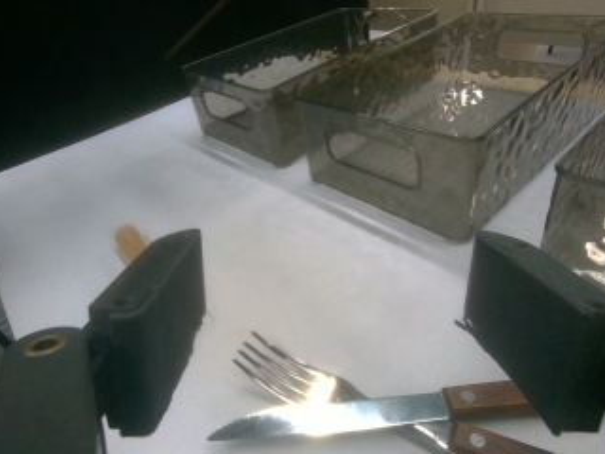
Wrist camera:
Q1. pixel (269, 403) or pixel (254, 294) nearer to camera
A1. pixel (269, 403)

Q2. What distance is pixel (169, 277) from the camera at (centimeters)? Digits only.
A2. 7.6

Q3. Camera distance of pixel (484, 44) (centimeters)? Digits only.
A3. 44.3

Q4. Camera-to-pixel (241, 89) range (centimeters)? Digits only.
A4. 36.3

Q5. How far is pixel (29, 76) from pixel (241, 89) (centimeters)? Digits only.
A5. 109.7

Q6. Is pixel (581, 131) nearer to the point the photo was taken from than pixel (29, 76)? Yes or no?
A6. yes

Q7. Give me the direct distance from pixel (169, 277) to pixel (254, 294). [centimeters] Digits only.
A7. 19.3

